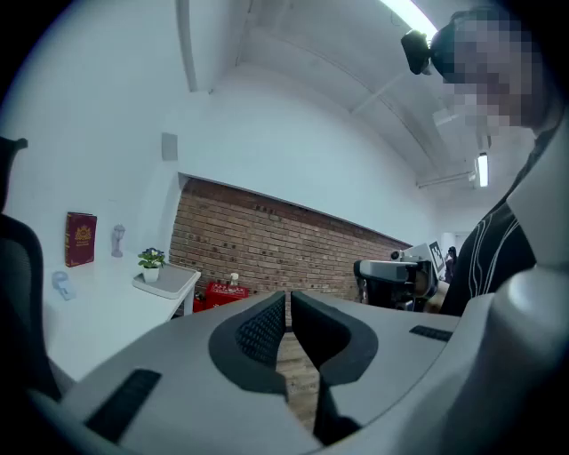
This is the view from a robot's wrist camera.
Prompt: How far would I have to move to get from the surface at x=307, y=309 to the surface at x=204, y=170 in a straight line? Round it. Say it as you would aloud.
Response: One hundred twenty-one centimetres

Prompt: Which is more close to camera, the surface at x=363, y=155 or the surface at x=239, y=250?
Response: The surface at x=239, y=250

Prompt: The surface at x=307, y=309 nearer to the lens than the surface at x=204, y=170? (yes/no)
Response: Yes

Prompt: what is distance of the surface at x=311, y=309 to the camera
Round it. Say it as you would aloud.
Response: Eight centimetres

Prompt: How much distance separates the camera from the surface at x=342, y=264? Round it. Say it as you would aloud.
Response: One hundred fifty-seven centimetres

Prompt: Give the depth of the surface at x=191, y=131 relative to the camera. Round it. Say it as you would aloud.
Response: Eighty-seven centimetres

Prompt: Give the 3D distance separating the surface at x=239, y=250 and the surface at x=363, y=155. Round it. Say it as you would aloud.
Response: One hundred eighty-six centimetres

